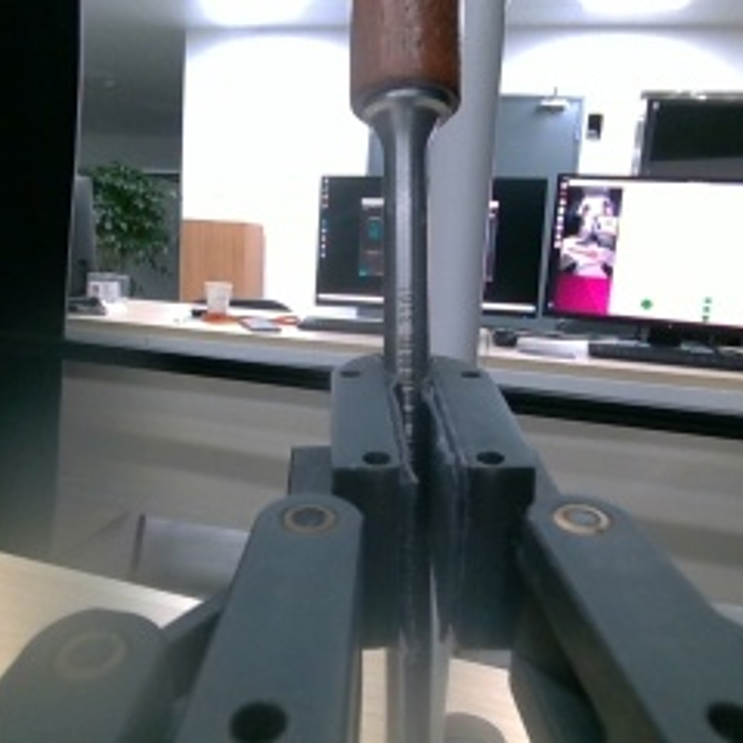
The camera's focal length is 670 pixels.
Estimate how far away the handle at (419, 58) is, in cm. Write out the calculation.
Physical size ≈ 1.7 cm
Endpoints: (351, 58), (459, 58)
Apparent size = 459 - 351 = 108 px
Distance from the camera = focal length · physical size / apparent size = 670 · 1.7 / 108 = 10.5 cm
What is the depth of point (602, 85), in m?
3.91
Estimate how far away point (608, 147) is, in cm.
393.9
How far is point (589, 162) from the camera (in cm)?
404.3
